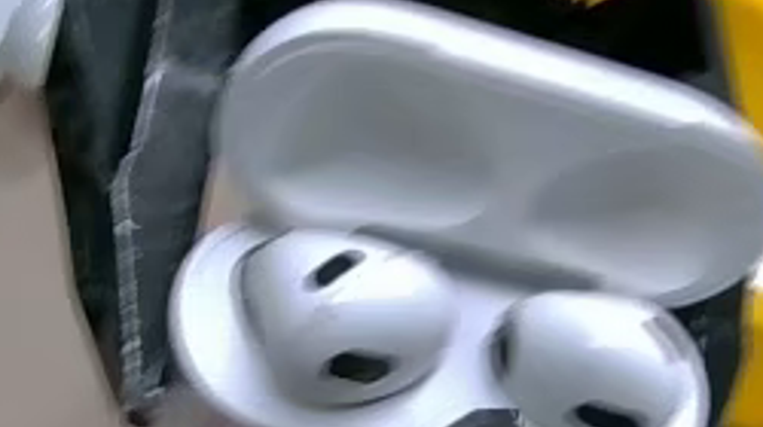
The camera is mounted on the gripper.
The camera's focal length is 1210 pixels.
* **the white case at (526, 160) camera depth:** 10.6 cm
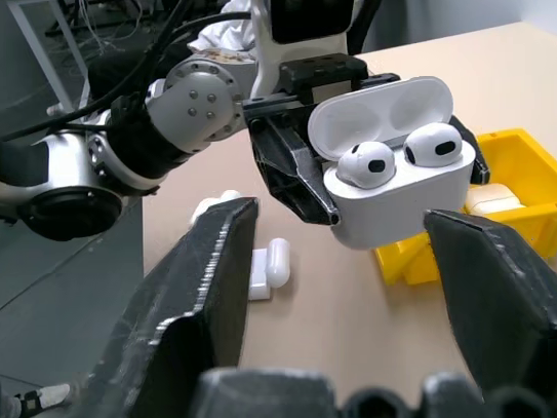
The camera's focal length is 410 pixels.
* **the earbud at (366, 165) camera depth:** 12.3 cm
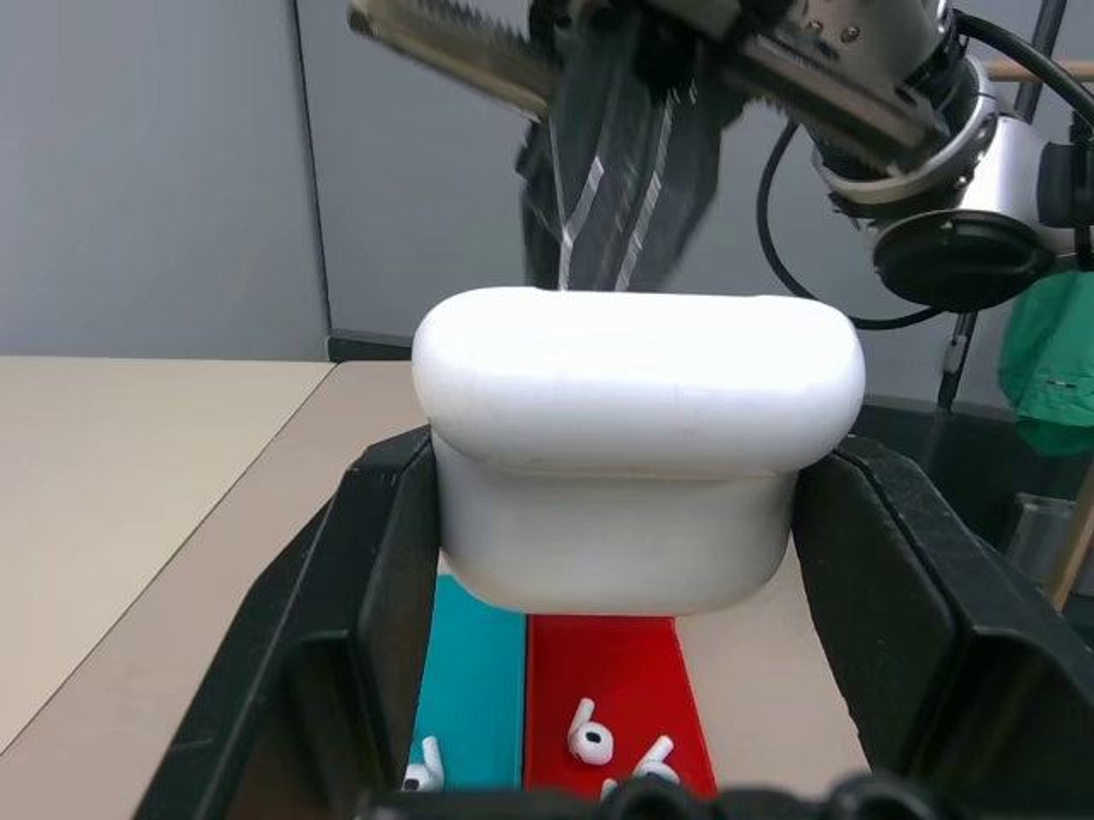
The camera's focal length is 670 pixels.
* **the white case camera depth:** 7.3 cm
